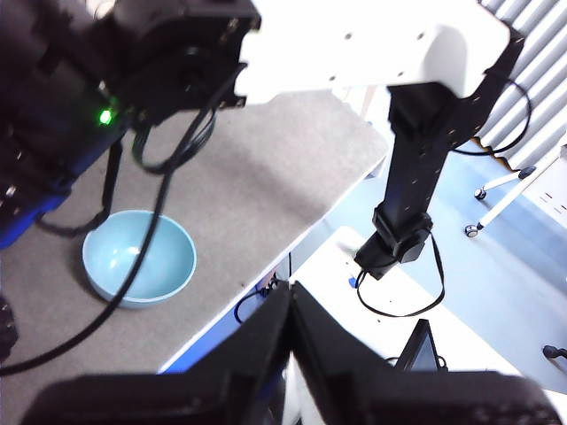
With respect to the gripper, is the blue bowl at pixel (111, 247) located on the left or on the right?
Left.
Along the direction of approach, how far does the blue bowl lie ahead of the tips? Answer in cm. No need to be exact.
Approx. 33 centimeters.
